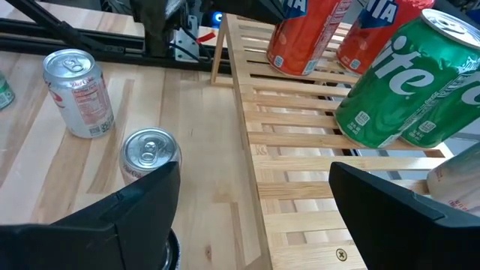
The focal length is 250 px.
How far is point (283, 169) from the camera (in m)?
0.217
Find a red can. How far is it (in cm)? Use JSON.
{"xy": [302, 34], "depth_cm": 24.6}
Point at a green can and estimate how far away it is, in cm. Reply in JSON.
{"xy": [427, 60], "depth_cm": 17.6}
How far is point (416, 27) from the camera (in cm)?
18.0
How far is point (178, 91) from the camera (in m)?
0.481
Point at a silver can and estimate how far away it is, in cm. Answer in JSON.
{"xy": [151, 148], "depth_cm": 25.3}
